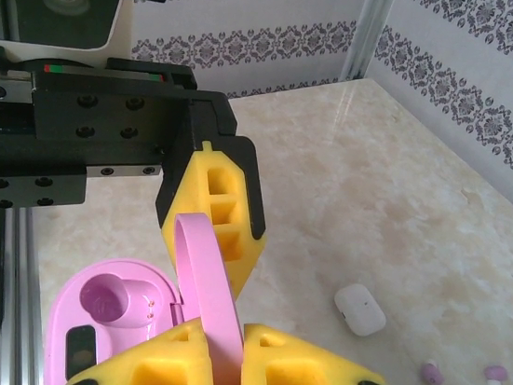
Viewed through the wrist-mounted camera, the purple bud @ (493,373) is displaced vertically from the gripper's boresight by 26.5 centimeters down.
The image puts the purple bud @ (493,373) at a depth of 39.3 centimeters.
